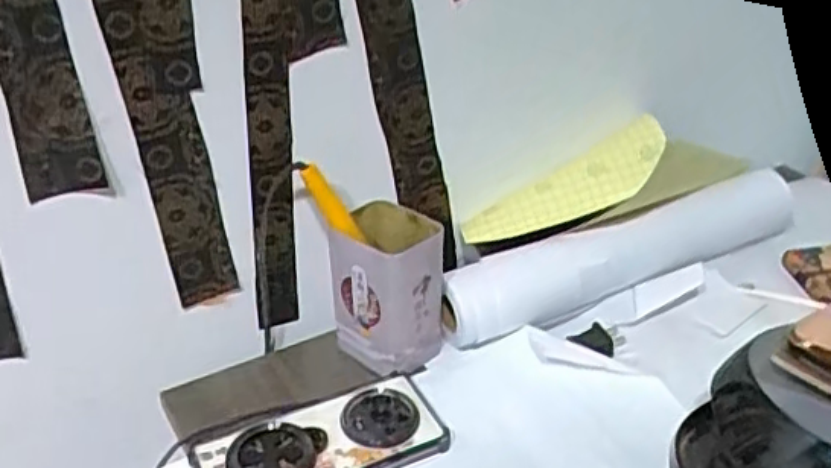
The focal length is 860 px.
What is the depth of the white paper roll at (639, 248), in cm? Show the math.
Edges: (444, 315), (794, 201)
True span ≈ 31.4 cm
Span in pixels = sqrt((794 - 444)^2 + (315 - 201)^2) = 368 px
Distance from the camera = focal length * true span / span in pixels = 860 * 31.4 / 368 = 73.4 cm
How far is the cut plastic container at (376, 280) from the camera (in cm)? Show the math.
Edges: (384, 200), (384, 375)
True span ≈ 13.4 cm
Span in pixels = 375 - 200 = 175 px
Distance from the camera = focal length * true span / span in pixels = 860 * 13.4 / 175 = 65.9 cm
